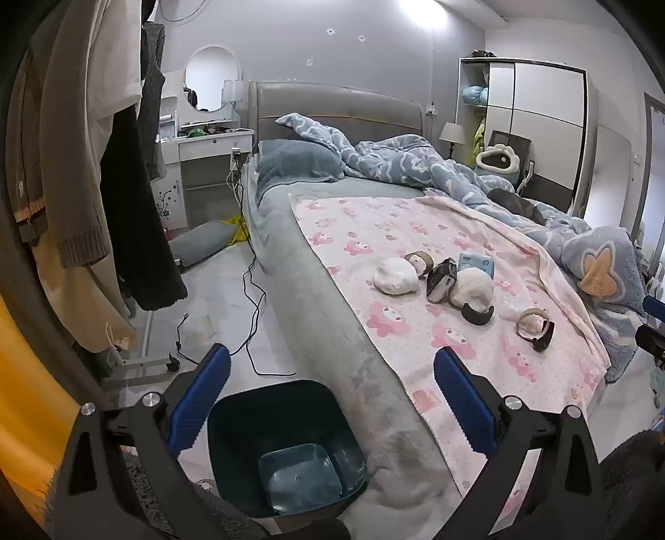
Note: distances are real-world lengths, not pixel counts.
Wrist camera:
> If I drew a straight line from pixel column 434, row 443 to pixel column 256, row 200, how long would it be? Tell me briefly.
Roughly 109.7 cm in a straight line.
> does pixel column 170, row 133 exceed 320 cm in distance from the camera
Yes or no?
no
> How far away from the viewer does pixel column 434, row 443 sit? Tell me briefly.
Close to 19.2 cm.
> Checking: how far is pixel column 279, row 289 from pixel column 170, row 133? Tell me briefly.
Approximately 151.7 cm.
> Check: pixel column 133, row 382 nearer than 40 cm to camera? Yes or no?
no
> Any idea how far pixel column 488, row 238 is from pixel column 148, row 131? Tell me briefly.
116.6 cm or so.
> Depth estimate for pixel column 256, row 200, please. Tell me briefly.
107.1 cm or so.
